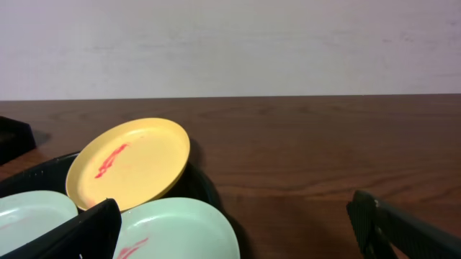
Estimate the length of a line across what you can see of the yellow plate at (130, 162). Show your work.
True span ≈ 17.7 cm
Opposite edges: (65, 188), (189, 143)
Span in the image = √((189 − 65)² + (188 − 143)²) = 132 px
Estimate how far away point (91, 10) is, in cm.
53.3
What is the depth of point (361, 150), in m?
0.391
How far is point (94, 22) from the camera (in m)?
0.545
